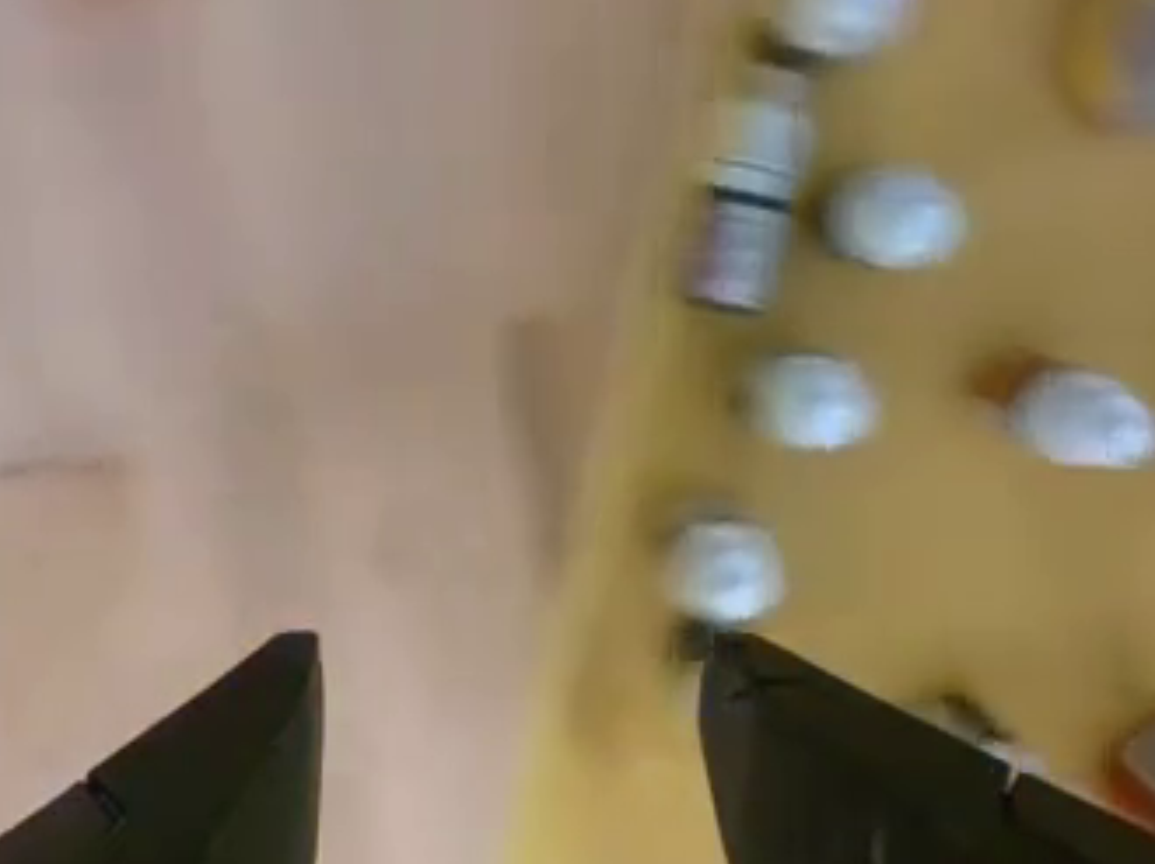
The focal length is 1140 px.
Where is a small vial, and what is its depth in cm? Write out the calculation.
Position in the image: (897, 225)
Endpoints: (824, 218), (964, 218)
Span in pixels = 964 - 824 = 140 px
Actual span ≈ 2.6 cm
Depth = focal length × actual span / span in pixels = 1140 × 2.6 / 140 = 21.2 cm
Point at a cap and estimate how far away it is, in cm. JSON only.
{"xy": [848, 5], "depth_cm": 19.4}
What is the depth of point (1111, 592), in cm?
25.5
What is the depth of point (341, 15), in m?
0.236
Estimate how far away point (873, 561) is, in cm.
25.6
